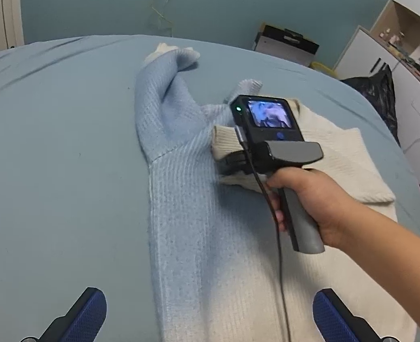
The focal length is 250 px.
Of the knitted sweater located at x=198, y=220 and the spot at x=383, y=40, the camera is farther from the spot at x=383, y=40.
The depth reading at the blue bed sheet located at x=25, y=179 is 35.9 centimeters.
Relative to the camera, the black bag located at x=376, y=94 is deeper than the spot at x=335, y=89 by 37.2 centimeters.
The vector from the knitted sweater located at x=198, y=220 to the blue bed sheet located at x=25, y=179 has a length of 32.8 centimeters.
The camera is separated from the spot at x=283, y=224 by 30.1 centimeters.
